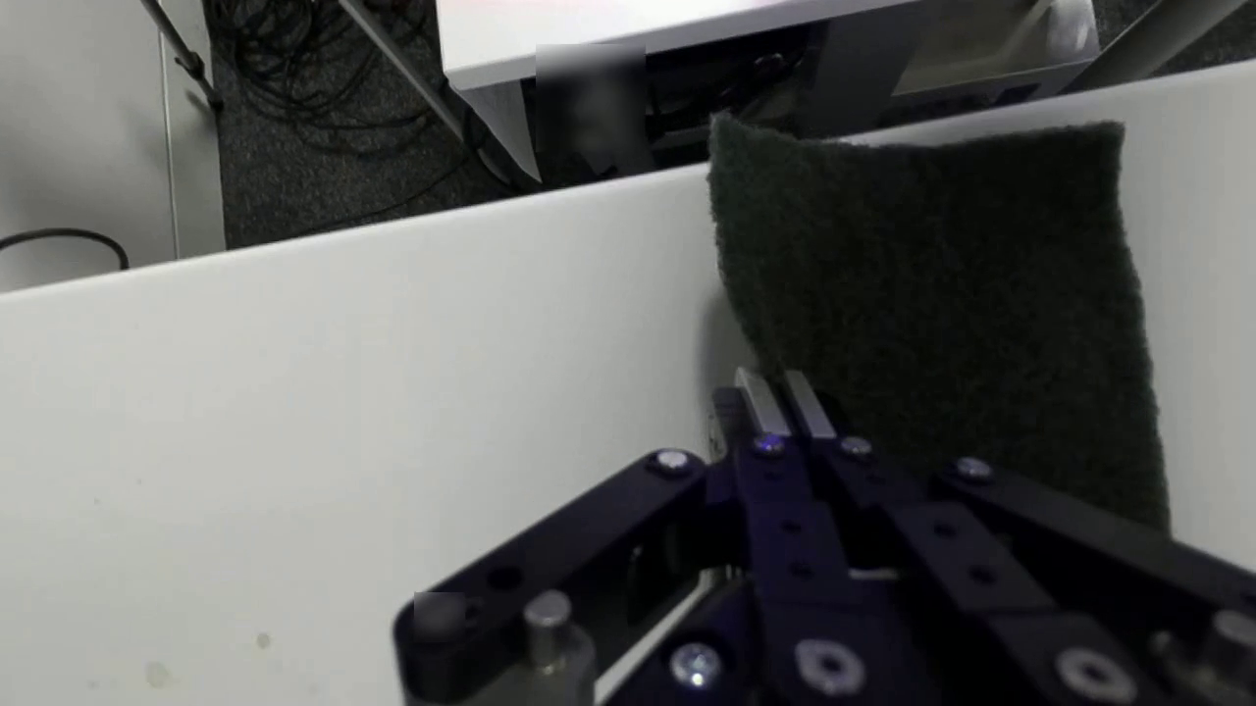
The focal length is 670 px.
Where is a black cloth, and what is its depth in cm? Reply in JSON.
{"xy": [942, 285], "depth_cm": 17.5}
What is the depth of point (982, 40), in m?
0.76
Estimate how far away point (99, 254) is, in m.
1.03
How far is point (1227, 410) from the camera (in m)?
0.17
